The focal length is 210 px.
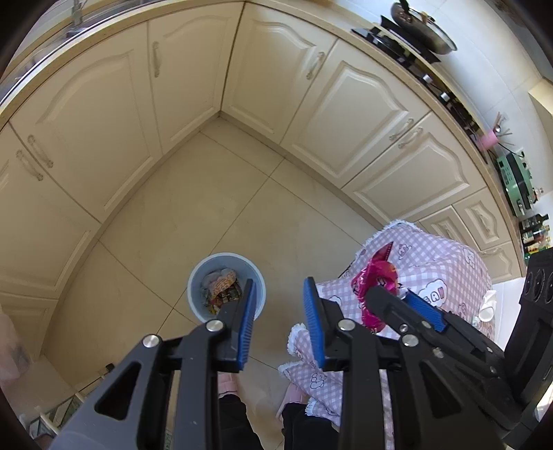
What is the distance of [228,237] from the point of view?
3.066ft

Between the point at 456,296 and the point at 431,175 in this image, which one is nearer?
the point at 456,296

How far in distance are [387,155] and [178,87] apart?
888 millimetres

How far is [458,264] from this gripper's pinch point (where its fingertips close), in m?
0.469

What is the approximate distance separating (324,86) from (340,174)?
470 millimetres

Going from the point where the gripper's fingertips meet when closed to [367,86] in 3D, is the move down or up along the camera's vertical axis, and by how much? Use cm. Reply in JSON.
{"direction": "up", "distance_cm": 55.3}

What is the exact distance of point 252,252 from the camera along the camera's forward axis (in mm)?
947

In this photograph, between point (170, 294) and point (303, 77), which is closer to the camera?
point (303, 77)

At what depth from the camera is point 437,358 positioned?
0.055 meters

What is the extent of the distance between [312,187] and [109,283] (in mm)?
1147

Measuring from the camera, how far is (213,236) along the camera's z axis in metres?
0.914

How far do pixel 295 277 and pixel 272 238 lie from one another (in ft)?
0.683

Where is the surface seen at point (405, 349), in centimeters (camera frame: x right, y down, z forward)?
(4.8, 4.5, 6.1)

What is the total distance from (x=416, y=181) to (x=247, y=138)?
914 mm

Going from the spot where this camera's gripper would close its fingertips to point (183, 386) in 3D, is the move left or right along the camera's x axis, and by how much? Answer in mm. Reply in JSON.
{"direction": "left", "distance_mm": 29}

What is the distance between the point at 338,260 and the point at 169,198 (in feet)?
2.932

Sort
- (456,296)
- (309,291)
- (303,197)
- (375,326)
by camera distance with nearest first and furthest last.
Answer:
(309,291) < (375,326) < (456,296) < (303,197)

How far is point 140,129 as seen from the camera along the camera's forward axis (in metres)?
0.591

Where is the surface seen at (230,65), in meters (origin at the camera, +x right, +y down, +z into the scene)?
(-0.227, -0.779, 0.760)

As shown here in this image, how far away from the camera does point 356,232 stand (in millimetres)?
1161

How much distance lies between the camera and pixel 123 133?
522 millimetres

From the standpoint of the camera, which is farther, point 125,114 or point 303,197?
point 303,197

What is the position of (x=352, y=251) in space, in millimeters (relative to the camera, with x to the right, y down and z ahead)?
(400, 110, 1114)

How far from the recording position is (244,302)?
0.102m

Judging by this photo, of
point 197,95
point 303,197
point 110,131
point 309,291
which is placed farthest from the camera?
point 303,197

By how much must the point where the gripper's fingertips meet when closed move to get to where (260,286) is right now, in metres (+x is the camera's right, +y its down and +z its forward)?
(-0.059, 0.142, 0.534)

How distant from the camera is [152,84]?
1.579 ft
